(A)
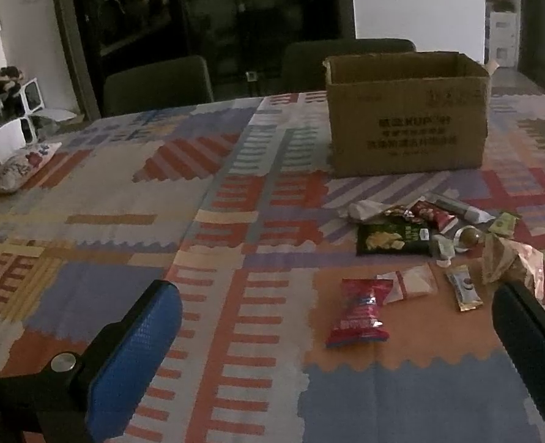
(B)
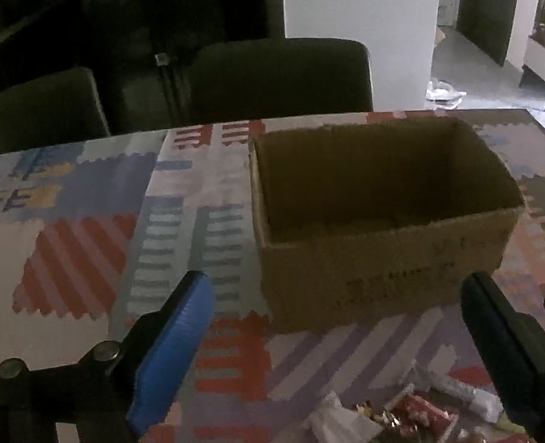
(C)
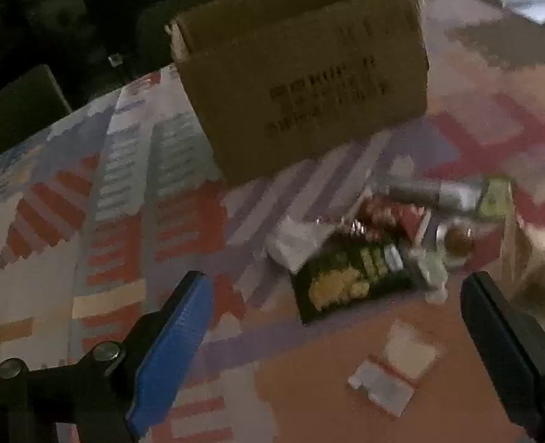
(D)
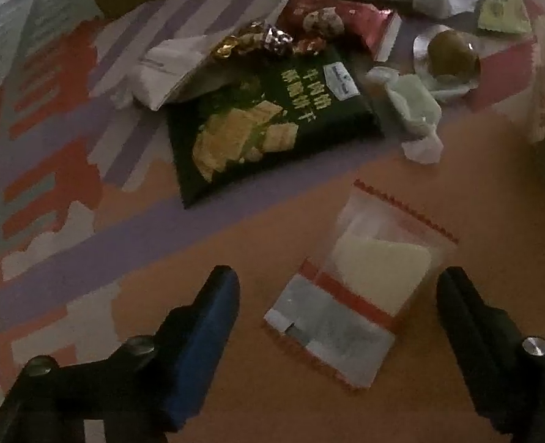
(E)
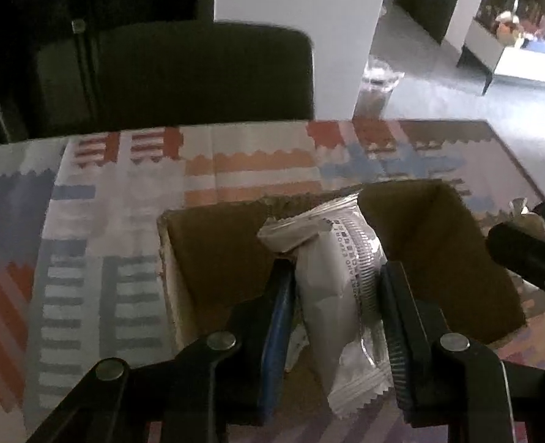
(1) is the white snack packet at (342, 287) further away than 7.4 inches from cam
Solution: No.
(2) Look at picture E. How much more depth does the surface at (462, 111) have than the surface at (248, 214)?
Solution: 64.3 inches.
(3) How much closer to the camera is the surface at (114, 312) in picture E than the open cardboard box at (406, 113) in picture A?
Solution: 4.3 inches.
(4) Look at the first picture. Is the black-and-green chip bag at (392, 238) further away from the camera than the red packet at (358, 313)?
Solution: Yes.
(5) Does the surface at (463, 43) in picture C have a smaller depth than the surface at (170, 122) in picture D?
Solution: No.
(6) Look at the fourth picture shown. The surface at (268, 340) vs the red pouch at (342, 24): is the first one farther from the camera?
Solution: No.
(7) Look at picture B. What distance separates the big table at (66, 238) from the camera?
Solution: 20.4 inches.
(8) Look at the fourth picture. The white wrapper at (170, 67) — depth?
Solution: 5.7 inches.
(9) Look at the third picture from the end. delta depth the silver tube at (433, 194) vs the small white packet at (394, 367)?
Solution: 2.6 inches.
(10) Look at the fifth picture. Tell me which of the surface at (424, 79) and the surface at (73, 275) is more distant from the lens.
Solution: The surface at (424, 79).
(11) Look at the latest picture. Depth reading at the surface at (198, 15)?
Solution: 43.5 inches.
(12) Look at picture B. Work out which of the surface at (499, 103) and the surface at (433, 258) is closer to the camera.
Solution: The surface at (433, 258).
